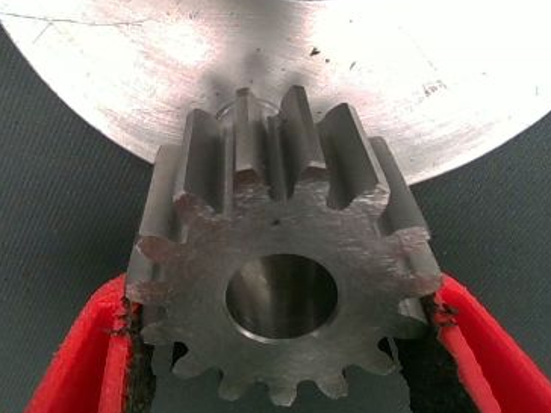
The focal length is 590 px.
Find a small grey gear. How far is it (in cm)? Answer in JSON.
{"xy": [265, 277], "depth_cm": 8.4}
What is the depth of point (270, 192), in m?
0.072
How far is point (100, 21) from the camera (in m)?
0.114
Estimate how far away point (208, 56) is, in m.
0.116
